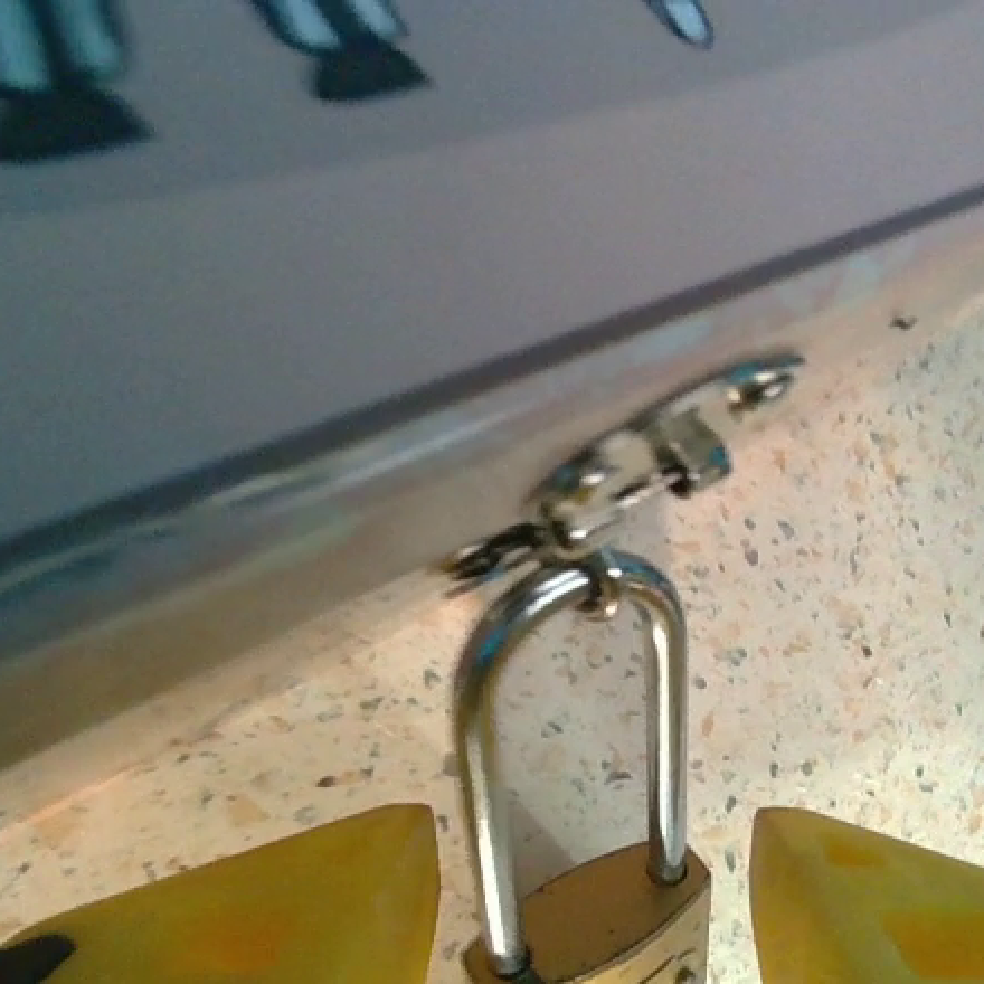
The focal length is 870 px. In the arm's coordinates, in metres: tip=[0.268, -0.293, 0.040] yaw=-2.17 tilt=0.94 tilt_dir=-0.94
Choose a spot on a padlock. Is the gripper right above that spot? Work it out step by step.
Padlock: at (587, 971)
Where the gripper would land: (502, 862)
Offset right in the image ≈ 0.006 m
Offset up in the image ≈ -0.012 m
Image right, in the arm's axes = (cos(yaw), sin(yaw)) = (cos(-2.17), sin(-2.17)) = (-0.564, -0.826)
Image up, in the arm's axes = (-sin(yaw), cos(yaw)) = (0.826, -0.564)
Move = offset right * image right + offset up * image up = 0.006 * (-0.564, -0.826) + (-0.012) * (0.826, -0.564) = (-0.013, 0.002) m
New position = tip + move = (0.268, -0.293) + (-0.013, 0.002) = (0.255, -0.291) m
Length of the move = sqrt((-0.013)^2 + 0.002^2) = 0.013 m
Lined up (within 0.02 m)? 0.013 < 0.02, so yes
